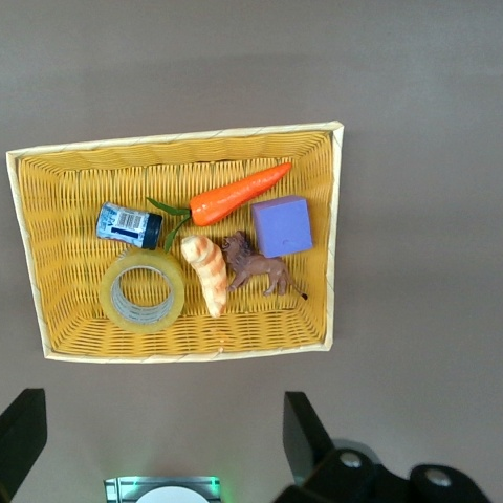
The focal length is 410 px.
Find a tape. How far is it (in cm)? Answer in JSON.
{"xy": [135, 319], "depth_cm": 54.2}
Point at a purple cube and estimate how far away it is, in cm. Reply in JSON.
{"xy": [280, 219], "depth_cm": 48.3}
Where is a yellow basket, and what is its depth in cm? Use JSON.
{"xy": [61, 182], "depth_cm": 53.0}
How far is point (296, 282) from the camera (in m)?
0.56
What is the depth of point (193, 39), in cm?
49.0
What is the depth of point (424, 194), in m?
0.54
